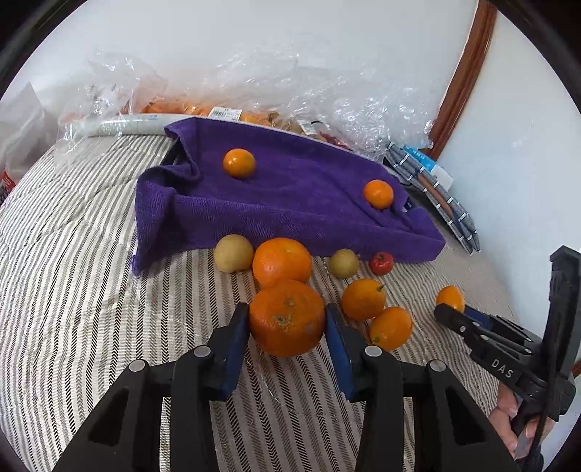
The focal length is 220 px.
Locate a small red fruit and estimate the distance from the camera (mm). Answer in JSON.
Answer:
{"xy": [381, 262], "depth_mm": 194}

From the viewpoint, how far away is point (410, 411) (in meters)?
0.111

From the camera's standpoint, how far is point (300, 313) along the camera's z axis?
0.104m

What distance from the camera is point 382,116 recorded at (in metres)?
0.344

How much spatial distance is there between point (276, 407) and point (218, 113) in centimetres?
41.1

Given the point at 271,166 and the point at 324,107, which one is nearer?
the point at 271,166

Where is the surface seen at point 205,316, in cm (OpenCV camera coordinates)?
(-4.9, 3.9, 12.6)

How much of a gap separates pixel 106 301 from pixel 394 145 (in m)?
0.520

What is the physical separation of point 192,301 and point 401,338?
0.143 metres

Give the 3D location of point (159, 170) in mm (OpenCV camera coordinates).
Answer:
(-96, -61, 141)

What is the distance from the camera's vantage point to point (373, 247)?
7.80 inches

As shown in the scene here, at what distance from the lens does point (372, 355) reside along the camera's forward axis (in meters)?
0.072

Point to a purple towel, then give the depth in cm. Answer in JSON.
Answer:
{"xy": [298, 203], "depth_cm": 23.1}

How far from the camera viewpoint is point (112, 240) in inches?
5.24

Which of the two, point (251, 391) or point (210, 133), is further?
point (210, 133)

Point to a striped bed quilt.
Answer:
(91,291)

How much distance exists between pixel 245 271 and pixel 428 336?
0.176m

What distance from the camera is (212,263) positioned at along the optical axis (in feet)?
0.503

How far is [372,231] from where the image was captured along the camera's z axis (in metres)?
0.186

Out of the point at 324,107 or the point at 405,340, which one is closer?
the point at 405,340
